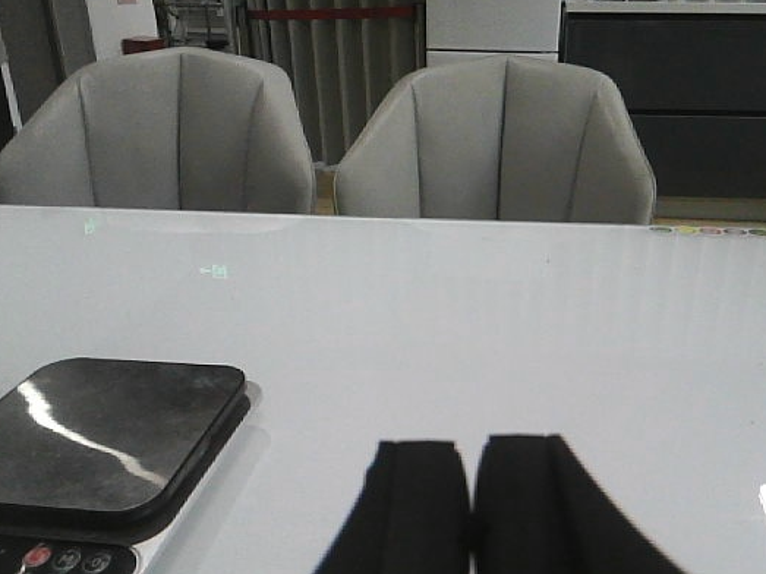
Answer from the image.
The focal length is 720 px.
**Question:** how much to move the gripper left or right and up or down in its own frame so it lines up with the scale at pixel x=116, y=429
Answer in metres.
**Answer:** left by 0.191 m, down by 0.139 m

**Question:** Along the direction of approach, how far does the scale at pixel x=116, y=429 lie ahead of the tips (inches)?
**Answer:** 9.8 in

